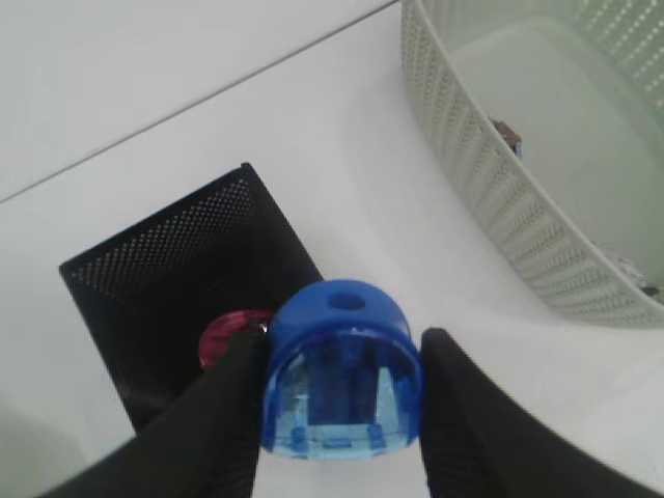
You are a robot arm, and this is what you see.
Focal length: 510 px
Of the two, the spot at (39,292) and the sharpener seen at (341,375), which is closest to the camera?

sharpener seen at (341,375)

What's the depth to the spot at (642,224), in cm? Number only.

27.9

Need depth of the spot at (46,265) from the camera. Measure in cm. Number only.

26.9

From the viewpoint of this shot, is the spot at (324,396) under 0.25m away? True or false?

true

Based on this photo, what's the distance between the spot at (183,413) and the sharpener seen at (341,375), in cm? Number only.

3.2

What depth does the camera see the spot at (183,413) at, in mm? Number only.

83

